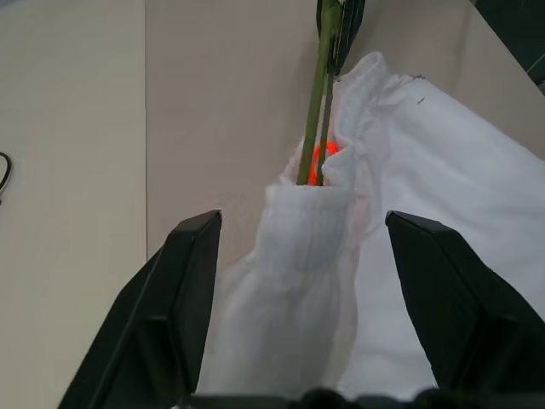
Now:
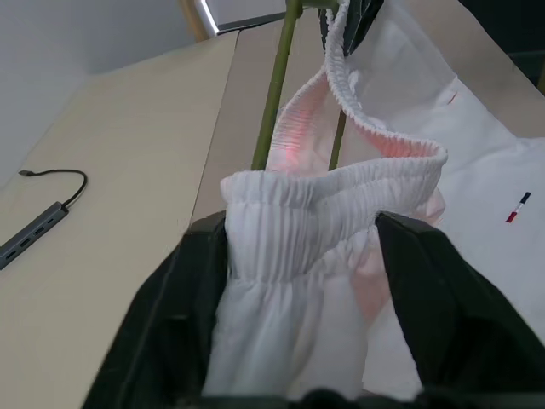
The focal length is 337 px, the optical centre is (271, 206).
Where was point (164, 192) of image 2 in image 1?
[101, 166]
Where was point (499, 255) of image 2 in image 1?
[435, 187]
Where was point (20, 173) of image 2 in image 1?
out of view
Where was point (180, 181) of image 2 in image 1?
[114, 150]
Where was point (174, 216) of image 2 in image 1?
[118, 192]
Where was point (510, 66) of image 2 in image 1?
out of view
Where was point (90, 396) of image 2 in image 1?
on the gripper
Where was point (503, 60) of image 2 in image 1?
out of view
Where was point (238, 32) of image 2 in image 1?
out of view
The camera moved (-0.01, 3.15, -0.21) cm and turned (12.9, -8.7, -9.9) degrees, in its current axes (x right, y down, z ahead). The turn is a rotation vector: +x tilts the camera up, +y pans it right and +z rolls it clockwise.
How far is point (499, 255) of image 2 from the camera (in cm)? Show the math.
In image 1: (435, 187)
Lens distortion: small
With the camera's turn undone = (435, 187) rotated by (-12.9, 8.7, 9.9) degrees = (503, 302)
Disparity in y = 302 - 255 = 47 px
Pixels from centre = 302 - 206 = 96 px
Depth = (focal length * move down - pixels from centre * move ahead) / disparity = (337 * 3.15 - 96 * (-0.21)) / 47 = (1061.55 - (-20.16)) / 47 = 1081.71 / 47 = 23.0 cm
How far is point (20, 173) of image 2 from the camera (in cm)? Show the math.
In image 1: out of view, so can't triangulate
Depth by eye: about 54.3 cm
